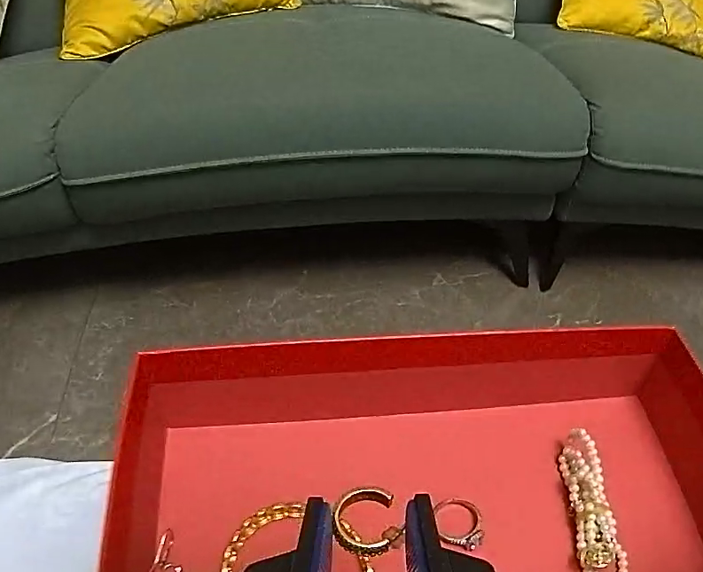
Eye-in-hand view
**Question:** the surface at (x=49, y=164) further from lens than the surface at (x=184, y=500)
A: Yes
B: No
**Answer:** A

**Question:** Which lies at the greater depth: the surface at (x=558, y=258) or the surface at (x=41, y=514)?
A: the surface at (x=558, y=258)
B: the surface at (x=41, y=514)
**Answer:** A

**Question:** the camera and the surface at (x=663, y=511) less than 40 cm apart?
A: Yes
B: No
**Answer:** A

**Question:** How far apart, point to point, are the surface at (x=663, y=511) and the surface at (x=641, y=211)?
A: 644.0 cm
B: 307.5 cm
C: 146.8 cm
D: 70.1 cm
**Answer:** D

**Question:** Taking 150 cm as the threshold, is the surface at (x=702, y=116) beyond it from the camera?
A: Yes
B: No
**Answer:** B

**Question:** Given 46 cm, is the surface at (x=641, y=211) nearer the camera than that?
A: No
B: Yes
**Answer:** A

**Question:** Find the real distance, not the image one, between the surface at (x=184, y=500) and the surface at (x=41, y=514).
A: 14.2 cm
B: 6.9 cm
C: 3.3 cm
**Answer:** B

